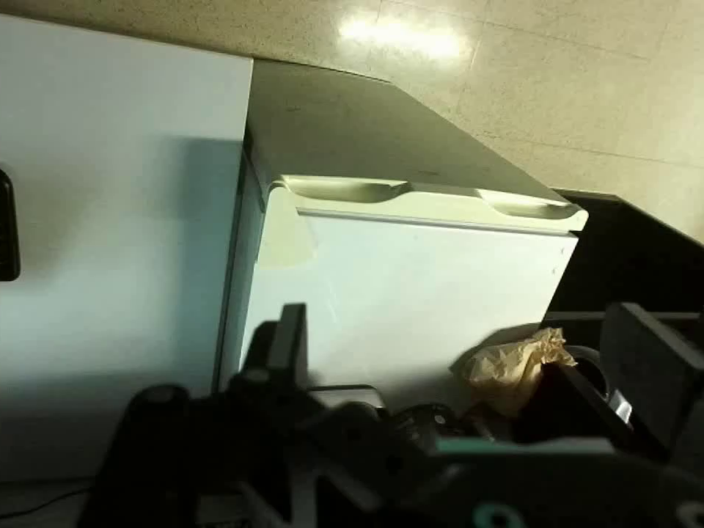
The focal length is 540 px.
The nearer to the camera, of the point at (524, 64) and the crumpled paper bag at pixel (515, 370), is the crumpled paper bag at pixel (515, 370).
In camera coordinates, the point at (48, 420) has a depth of 92.4 centimeters.
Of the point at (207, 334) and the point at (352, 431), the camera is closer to the point at (352, 431).
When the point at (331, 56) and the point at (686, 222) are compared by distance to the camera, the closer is the point at (331, 56).
